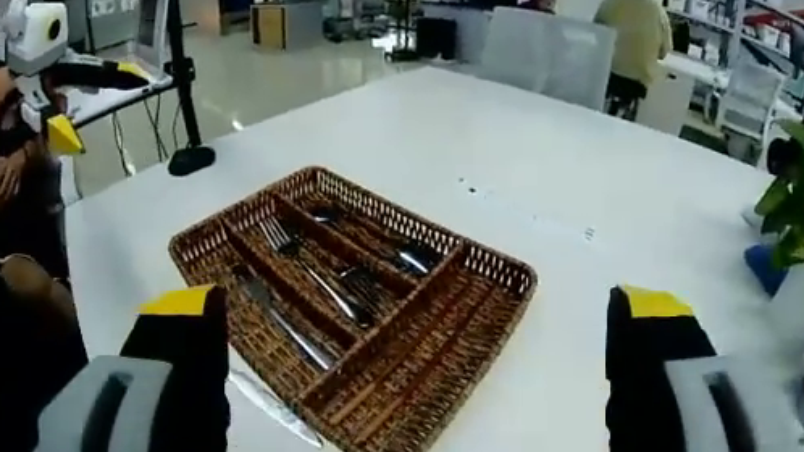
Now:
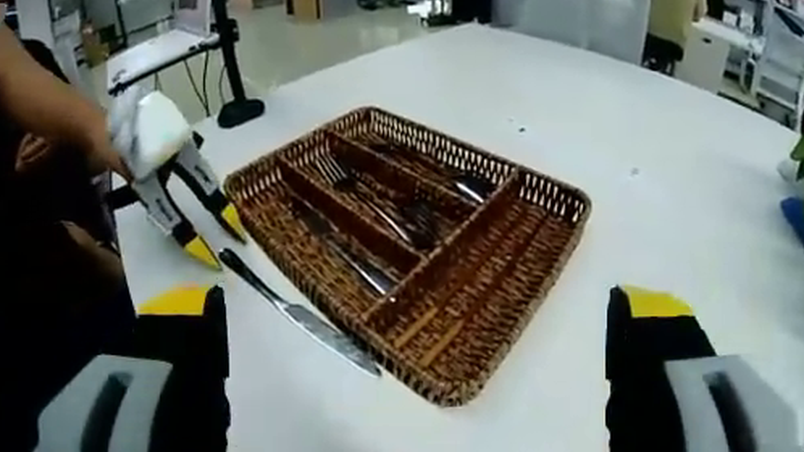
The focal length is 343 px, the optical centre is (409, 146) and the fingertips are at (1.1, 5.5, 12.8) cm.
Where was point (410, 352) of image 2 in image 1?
[350, 425]
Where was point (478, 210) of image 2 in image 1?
[418, 288]
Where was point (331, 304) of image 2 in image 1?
[272, 376]
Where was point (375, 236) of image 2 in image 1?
[315, 311]
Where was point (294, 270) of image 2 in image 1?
[236, 337]
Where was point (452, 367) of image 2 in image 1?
[391, 439]
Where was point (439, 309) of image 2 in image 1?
[378, 384]
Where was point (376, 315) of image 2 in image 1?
[315, 391]
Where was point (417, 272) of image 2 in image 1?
[357, 347]
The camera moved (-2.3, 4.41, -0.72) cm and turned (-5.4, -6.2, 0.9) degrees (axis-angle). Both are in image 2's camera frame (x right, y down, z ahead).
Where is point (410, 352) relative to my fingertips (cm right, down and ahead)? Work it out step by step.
Match in image 1: (350, 425)
Lens distortion: too large to triangulate
Depth by eye ≈ 24.1 cm
Right of the camera ≈ 0.1 cm
Down from the camera ≈ 16.7 cm
From the fingertips = (right, down, depth) − fingertips = (0.1, 16.7, 24.1) − (1.1, 5.5, 12.8) = (-1.0, 11.2, 11.3) cm
Between the fingers? no
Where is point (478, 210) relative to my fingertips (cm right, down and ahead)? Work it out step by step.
Match in image 1: (418, 288)
Lens distortion: too large to triangulate
Depth by eye ≈ 32.3 cm
Right of the camera ≈ 6.6 cm
Down from the camera ≈ 6.2 cm
From the fingertips = (right, down, depth) − fingertips = (6.6, 6.2, 32.3) − (1.1, 5.5, 12.8) = (5.5, 0.7, 19.5) cm
Between the fingers? no
